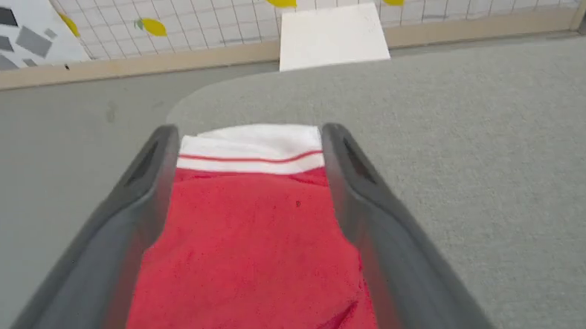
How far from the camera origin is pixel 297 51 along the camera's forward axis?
29.85 inches

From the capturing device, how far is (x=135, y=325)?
0.756 ft

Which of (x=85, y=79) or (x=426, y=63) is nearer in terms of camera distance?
(x=426, y=63)

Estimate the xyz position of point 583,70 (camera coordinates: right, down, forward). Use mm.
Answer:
(260, -86, 351)

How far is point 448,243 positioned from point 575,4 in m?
0.881

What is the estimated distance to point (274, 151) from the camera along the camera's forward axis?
309 mm

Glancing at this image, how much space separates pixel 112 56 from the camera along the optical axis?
929mm

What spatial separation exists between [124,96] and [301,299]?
0.922m

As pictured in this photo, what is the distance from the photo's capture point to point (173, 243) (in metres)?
0.257

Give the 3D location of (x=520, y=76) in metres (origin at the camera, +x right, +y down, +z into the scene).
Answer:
(0.207, -0.082, 0.354)

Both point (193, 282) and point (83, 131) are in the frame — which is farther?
point (83, 131)

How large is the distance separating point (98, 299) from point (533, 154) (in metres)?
0.320

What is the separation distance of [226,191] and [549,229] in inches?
8.52

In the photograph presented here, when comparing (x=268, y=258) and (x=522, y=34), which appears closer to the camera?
(x=268, y=258)

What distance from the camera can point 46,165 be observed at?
0.845 metres

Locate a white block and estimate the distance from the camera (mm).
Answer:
(333, 38), 764 mm

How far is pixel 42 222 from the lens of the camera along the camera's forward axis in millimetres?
758

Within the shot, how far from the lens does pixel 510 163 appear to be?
0.297 metres
